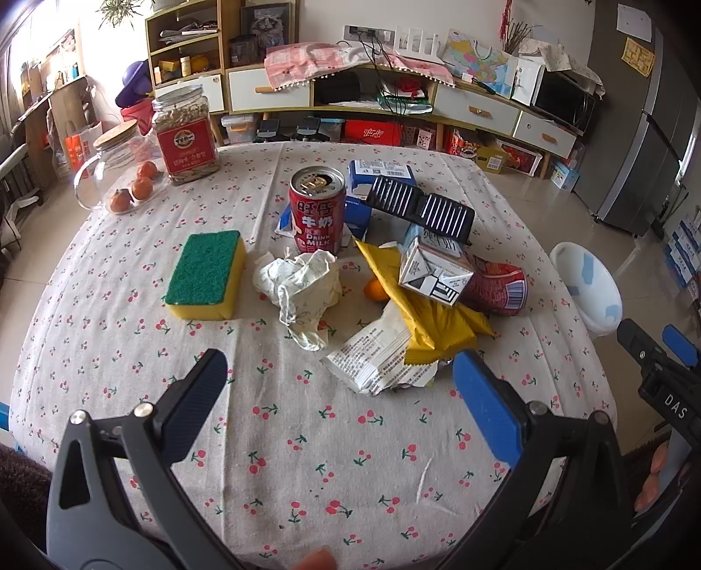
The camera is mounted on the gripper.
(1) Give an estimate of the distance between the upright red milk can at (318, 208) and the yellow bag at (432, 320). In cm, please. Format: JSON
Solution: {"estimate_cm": 12.9}
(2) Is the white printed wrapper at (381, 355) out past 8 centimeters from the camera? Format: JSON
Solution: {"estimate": true}
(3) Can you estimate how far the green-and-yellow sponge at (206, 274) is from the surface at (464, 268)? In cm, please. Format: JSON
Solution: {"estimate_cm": 20.9}
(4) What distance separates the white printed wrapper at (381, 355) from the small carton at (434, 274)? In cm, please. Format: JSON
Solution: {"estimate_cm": 7.2}
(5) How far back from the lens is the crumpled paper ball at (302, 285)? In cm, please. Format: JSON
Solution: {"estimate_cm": 20.0}
